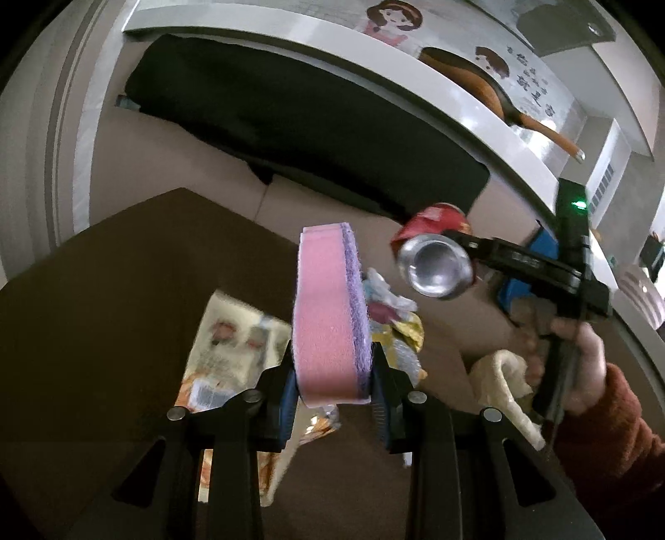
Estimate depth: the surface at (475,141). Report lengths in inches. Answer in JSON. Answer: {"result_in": 11.7}
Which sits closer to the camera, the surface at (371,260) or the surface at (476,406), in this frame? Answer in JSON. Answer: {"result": "surface at (476,406)"}
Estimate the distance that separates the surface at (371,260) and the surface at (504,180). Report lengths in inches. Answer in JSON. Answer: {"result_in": 10.8}
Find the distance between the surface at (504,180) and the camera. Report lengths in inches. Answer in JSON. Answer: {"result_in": 13.0}
